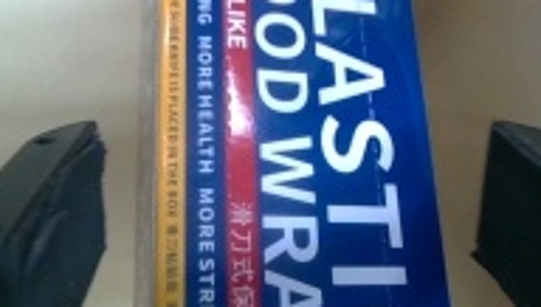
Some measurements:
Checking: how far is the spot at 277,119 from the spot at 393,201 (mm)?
21 mm
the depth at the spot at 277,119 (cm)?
9.1 cm
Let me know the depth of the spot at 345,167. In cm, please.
9.3 cm
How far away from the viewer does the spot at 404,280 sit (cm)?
9.0 cm
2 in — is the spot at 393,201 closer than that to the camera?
no
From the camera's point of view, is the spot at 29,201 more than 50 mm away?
yes
